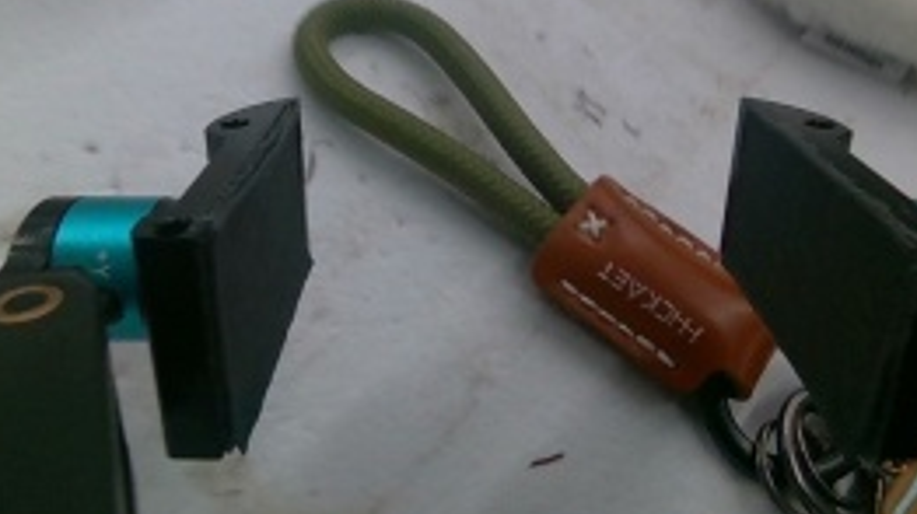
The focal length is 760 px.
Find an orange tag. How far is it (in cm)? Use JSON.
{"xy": [628, 270], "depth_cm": 12.2}
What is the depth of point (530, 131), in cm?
14.6
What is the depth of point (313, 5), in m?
0.164
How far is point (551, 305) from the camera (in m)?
0.131
